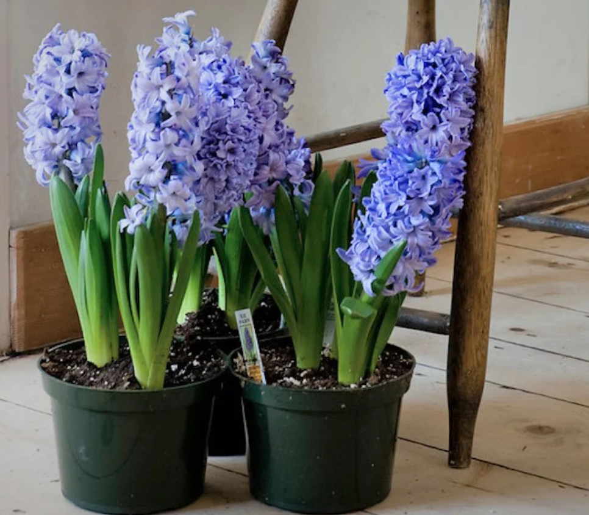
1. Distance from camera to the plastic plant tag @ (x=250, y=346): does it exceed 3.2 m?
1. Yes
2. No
2
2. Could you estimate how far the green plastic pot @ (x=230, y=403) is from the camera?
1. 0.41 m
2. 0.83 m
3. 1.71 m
3
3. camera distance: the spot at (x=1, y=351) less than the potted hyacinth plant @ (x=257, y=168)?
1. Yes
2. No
2
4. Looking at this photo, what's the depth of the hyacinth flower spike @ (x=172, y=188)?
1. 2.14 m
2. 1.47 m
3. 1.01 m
2
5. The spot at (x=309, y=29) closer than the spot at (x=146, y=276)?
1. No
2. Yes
1
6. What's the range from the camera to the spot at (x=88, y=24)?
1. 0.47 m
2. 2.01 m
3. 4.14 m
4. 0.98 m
2
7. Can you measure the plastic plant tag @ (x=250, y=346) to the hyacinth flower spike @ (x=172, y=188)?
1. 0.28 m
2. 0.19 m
2
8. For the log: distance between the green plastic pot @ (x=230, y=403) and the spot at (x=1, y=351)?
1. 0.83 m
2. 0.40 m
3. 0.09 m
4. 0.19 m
2
